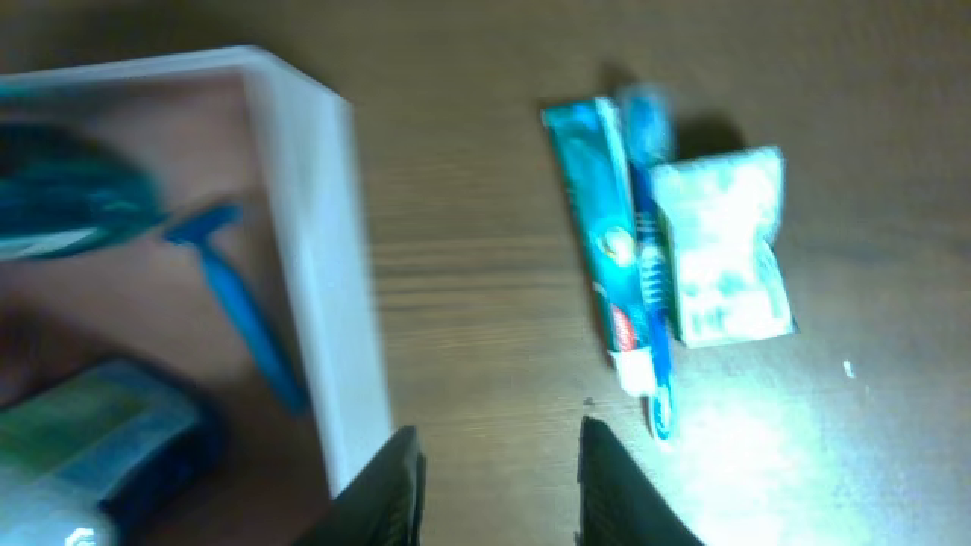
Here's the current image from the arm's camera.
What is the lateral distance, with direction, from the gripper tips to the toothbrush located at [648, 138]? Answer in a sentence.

The TCP must translate sideways to align with the toothbrush located at [648, 138], by 7.7 cm to the right.

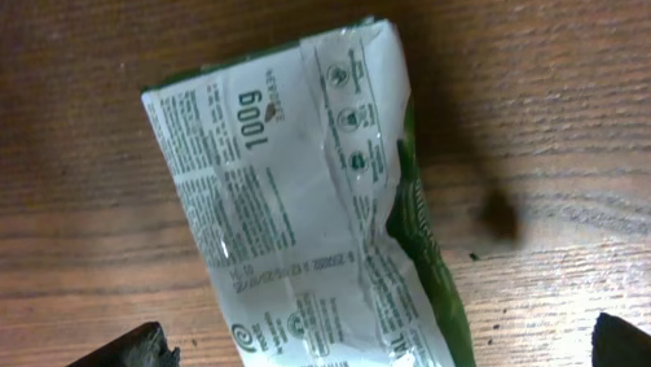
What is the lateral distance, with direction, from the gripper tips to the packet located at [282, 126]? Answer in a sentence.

The TCP must translate sideways to align with the packet located at [282, 126], by 1.6 cm to the left.

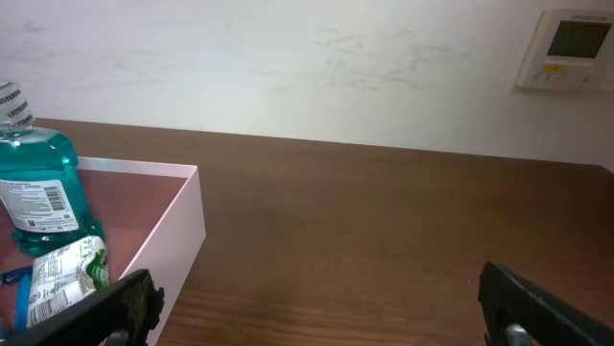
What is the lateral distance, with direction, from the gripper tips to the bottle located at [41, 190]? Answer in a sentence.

The TCP must translate sideways to align with the bottle located at [41, 190], by 23.1 cm to the left.

